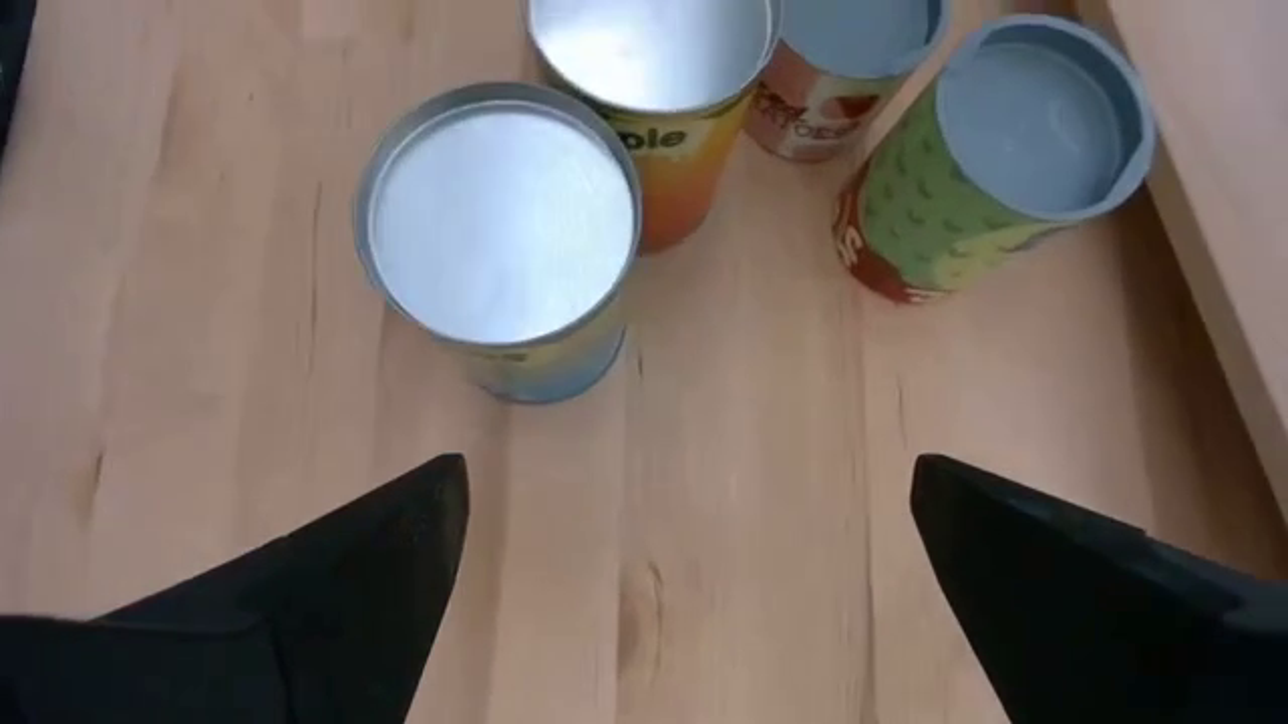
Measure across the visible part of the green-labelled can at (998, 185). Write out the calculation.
True size ≈ 5.7 cm
Endpoints: (941, 74), (1030, 246)
Size in the image = √((1030 − 941)² + (246 − 74)²) = 194 px
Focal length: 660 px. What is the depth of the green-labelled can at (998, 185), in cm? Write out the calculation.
Depth = focal length × true size / size in the image = 660 × 5.7 / 194 = 19.4 cm
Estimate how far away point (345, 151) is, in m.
0.255
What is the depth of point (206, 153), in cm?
25.1
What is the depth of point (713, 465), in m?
0.242
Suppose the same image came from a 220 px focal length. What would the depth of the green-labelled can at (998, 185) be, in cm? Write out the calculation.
Depth = focal length × true size / size in the image = 220 × 5.7 / 194 = 6.5 cm
